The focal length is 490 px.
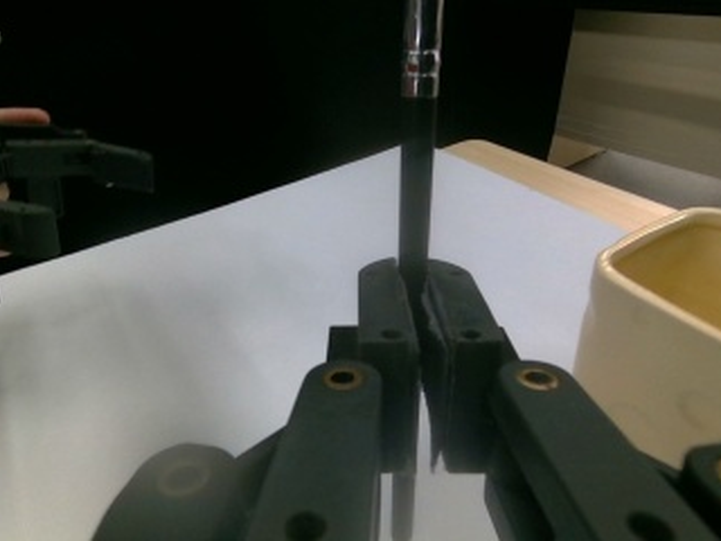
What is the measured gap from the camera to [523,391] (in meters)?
0.067

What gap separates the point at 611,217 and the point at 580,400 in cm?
44.8

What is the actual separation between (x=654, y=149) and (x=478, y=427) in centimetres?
162.2

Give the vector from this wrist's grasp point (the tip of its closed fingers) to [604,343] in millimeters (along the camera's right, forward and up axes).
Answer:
(89, 84, -23)

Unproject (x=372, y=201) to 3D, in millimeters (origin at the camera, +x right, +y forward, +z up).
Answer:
(13, 497, 70)

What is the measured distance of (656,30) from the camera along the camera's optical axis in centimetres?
128.5

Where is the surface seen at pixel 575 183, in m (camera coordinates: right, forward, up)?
(0.231, 0.522, 0.093)

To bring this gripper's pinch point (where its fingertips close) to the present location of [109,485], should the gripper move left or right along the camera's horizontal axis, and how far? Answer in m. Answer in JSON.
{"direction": "left", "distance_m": 0.144}

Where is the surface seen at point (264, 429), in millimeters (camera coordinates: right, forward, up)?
(-54, 279, -90)

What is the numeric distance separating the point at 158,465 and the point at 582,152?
1964mm

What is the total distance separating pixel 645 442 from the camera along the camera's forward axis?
0.641ft

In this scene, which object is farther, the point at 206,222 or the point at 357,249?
the point at 206,222

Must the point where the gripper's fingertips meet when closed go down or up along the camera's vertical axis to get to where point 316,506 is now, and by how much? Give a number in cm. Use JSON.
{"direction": "down", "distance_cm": 1.6}

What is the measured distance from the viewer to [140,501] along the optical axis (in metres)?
0.051

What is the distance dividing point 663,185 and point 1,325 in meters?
1.726

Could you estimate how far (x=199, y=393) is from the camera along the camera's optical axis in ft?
1.010

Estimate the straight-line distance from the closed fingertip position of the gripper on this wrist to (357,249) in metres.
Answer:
0.314

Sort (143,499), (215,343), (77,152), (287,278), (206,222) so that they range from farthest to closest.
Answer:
1. (206,222)
2. (287,278)
3. (215,343)
4. (77,152)
5. (143,499)

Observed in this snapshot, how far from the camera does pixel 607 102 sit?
58.34 inches

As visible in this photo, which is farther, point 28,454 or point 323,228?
point 323,228

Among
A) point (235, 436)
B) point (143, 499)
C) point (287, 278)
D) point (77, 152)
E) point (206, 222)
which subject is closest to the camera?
point (143, 499)

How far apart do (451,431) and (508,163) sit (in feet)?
1.811

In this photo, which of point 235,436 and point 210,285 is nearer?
point 235,436

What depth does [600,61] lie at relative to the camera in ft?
4.753

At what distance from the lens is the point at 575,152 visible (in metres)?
1.779

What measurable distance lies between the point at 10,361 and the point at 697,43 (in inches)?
60.74

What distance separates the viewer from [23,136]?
30.8 centimetres
